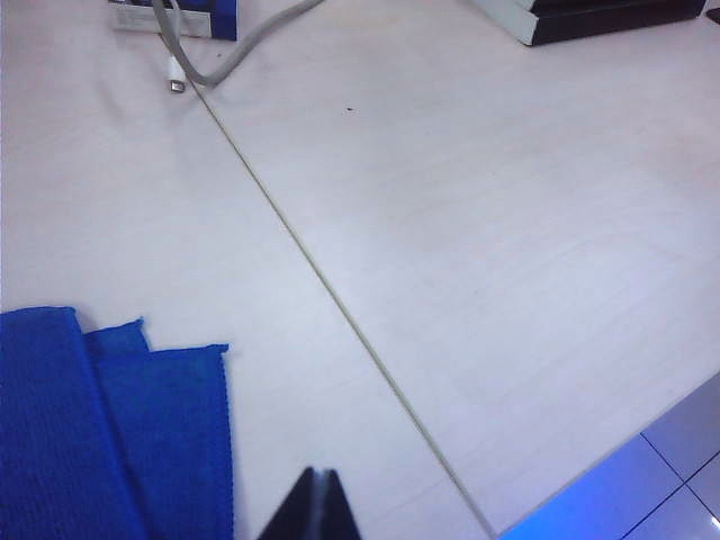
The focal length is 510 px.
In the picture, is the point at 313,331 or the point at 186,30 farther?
the point at 186,30

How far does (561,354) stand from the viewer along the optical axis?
11.11 inches

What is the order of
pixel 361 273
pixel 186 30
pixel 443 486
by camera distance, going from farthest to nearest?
1. pixel 186 30
2. pixel 361 273
3. pixel 443 486

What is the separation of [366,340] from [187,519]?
0.378 feet

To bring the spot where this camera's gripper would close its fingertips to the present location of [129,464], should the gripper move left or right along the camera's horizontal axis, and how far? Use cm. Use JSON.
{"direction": "left", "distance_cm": 8.6}

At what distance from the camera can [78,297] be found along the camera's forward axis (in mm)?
258

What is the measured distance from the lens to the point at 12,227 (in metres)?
0.278

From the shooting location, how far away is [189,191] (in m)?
0.315

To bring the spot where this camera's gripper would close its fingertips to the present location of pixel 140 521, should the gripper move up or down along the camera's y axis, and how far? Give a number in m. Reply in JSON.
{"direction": "down", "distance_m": 0.055}

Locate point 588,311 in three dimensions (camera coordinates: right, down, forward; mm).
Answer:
(131, 24, 305)

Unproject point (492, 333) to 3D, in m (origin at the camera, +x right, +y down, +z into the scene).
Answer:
(0.068, 0.035, 0.284)

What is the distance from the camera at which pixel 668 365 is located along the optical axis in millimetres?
290

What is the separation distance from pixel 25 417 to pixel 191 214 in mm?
139

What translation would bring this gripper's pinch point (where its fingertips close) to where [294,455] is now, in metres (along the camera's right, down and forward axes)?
(-0.024, 0.043, 0.131)

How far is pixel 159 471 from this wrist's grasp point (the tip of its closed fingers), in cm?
13.9

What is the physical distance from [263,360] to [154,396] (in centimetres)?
5.1

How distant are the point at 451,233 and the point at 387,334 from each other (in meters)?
0.091

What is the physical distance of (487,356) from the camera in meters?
0.274

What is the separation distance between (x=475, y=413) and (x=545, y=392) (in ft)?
0.138

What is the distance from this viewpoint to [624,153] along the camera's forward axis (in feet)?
1.369

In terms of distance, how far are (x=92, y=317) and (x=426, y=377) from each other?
168 mm

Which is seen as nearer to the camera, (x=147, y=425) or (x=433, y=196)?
(x=147, y=425)

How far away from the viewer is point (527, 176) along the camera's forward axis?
0.378 metres

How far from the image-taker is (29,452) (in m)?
0.198

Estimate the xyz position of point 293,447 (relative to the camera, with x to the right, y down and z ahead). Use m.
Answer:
(-0.034, 0.078, 0.228)

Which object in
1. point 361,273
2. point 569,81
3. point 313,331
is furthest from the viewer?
point 569,81

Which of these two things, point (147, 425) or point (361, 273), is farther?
point (361, 273)
